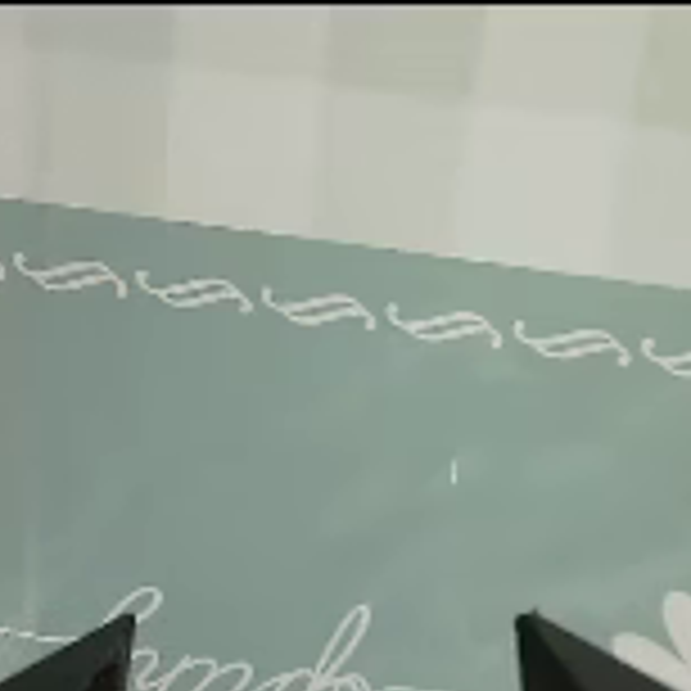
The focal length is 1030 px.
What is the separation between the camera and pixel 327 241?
292mm

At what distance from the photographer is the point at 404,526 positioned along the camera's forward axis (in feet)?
1.01

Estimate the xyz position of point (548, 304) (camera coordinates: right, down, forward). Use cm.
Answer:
(5.7, -1.1, 29.2)

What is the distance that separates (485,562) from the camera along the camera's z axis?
309 mm

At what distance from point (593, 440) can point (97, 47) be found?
6.90 inches

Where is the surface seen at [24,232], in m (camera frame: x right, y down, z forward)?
(-0.091, -0.032, 0.295)

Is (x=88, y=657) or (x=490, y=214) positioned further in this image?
(x=490, y=214)

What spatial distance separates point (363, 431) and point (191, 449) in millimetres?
52

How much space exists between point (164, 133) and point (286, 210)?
3.9 centimetres

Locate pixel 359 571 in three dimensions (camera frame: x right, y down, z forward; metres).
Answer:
(0.004, 0.069, 0.312)

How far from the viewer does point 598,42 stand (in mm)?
277

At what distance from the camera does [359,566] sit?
31.1 cm

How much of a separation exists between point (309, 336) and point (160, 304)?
0.144 feet

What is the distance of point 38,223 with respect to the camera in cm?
29.5

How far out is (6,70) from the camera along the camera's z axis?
28.6cm

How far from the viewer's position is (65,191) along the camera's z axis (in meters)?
0.29

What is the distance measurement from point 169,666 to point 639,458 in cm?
15.8

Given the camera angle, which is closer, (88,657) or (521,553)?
(88,657)

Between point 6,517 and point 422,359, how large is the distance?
137mm

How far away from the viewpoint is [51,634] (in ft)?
1.05
